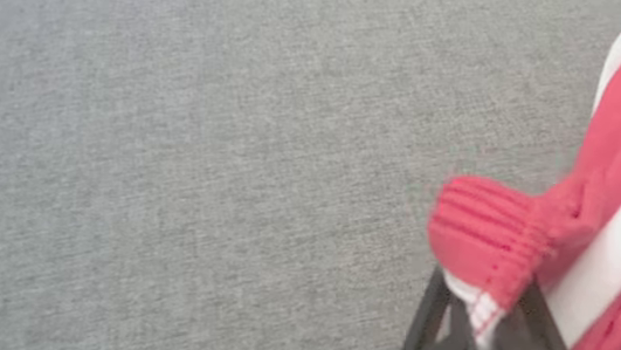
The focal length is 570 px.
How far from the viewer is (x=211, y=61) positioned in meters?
0.211

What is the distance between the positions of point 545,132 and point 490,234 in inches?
3.89

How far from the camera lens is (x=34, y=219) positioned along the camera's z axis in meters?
0.179

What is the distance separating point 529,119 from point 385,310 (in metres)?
0.080

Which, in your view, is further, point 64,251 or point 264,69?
point 264,69

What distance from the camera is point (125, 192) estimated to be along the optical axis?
0.181m

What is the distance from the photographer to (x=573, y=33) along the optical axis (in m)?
0.202

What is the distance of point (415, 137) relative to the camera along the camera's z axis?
179 millimetres

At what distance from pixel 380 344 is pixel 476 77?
10.0cm

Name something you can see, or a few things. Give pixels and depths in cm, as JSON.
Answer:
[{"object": "grey sofa seat", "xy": [26, 182], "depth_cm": 18.8}]

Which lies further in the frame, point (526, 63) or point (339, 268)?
point (526, 63)

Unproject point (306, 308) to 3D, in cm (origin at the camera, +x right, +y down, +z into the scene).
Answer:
(-0.1, 3.4, 15.0)

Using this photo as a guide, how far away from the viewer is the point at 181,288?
159mm

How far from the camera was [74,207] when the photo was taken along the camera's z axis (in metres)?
0.179

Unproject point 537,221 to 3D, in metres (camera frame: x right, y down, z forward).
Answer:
(0.036, 0.007, 0.089)

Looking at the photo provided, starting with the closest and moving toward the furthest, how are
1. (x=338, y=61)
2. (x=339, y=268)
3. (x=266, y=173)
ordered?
(x=339, y=268), (x=266, y=173), (x=338, y=61)

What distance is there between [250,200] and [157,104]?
0.164 ft

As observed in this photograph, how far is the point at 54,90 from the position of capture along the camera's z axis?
0.210 metres
